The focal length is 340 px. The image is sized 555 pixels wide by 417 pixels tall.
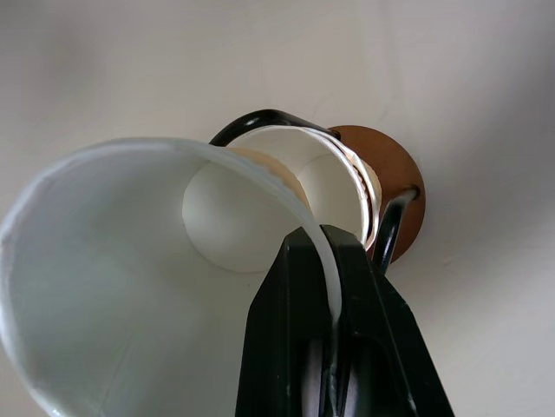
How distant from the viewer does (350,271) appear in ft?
0.220

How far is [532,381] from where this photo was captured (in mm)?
216

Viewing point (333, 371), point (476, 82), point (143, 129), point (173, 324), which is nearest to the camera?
point (333, 371)

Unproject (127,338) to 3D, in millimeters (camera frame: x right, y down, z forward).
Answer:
(-45, 38, 101)

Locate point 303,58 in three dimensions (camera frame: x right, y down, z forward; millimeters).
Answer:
(19, -107, 242)

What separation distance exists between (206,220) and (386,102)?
0.150 metres

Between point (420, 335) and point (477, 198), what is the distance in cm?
18.5

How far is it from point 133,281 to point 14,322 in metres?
0.044

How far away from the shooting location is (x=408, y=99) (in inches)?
8.68

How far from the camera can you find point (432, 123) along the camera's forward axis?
0.217 metres

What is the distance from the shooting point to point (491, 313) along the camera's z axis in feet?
0.718

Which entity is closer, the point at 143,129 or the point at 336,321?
the point at 336,321

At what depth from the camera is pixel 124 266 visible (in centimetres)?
11.2

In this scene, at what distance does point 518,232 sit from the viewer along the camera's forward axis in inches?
8.16

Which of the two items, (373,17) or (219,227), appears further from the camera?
(373,17)

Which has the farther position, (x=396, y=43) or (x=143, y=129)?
(x=143, y=129)

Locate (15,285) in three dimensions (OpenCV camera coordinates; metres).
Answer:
(-0.054, 0.016, 0.069)

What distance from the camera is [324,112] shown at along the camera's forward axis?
0.789ft

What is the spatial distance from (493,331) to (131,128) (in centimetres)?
32.3

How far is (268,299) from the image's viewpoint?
6.4cm

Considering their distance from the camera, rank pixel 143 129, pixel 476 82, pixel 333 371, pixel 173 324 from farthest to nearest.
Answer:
1. pixel 143 129
2. pixel 476 82
3. pixel 173 324
4. pixel 333 371

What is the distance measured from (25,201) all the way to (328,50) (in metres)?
0.218
